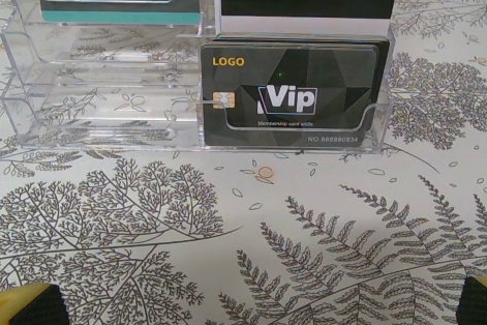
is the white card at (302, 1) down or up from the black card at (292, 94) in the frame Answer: Up
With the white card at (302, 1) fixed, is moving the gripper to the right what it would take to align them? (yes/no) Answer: Yes
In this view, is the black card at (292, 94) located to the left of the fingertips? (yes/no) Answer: No
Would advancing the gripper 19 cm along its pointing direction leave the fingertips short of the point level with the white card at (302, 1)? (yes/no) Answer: No
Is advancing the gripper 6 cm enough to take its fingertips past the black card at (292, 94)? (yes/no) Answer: No
